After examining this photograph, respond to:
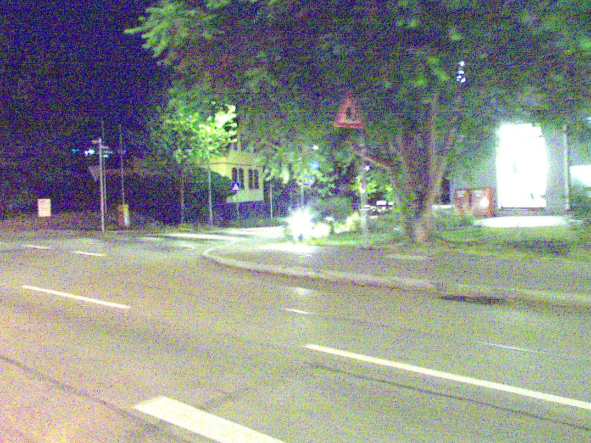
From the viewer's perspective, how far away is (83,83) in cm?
3077

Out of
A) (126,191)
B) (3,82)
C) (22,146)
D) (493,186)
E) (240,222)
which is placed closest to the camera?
(493,186)

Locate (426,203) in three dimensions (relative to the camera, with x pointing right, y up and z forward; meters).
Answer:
(2.83, 0.37, 11.78)

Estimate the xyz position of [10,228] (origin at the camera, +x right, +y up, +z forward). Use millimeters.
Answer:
(-14472, -300, 28075)

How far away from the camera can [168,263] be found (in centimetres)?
1217

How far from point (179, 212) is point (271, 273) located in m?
21.5

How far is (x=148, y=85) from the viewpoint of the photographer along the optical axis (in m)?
30.1

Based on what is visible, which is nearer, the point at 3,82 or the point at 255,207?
the point at 3,82

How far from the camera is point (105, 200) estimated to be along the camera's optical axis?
138ft

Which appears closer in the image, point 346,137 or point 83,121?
point 346,137

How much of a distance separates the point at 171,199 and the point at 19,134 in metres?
9.92

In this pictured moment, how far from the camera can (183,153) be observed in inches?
1183

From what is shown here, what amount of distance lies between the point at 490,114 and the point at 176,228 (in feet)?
77.7

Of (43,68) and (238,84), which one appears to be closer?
(238,84)

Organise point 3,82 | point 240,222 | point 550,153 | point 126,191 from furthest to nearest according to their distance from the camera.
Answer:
point 126,191 > point 240,222 > point 3,82 > point 550,153

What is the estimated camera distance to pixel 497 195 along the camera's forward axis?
74.8 feet

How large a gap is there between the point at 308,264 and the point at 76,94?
25763mm

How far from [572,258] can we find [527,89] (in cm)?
301

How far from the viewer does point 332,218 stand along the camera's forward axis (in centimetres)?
2001

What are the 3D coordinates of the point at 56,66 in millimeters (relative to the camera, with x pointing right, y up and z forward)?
(-14103, 8930, 31995)

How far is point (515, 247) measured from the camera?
11.4m

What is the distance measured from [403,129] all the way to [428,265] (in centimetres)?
324

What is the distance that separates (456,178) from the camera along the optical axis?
14308 mm
